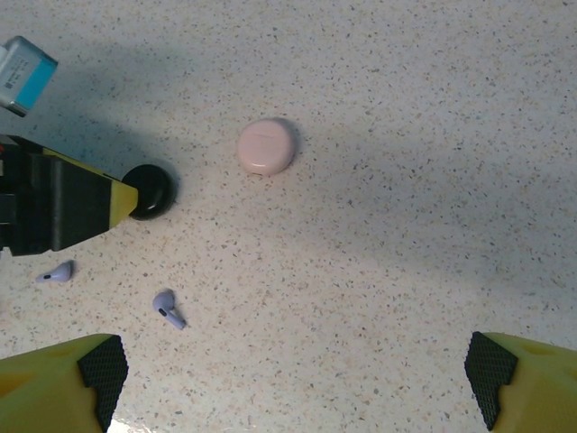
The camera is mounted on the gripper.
Can you tell how far the pink case at (267, 146) is from the camera? Reply in plain English.
The depth is 29.2 centimetres.
Which of these is closer to the viewer: the point at (68, 220) or the point at (421, 358)? Reply in plain English.
The point at (68, 220) is nearer the lens.
please estimate depth for the point at (397, 67)
Reply in plain English.
32.0 centimetres.
How far into the scene is the point at (538, 148), counting from the camera? Reply in plain English.
Maybe 28.6 centimetres.
So is the point at (406, 136) further from the camera than 22 centimetres, would you say?
yes
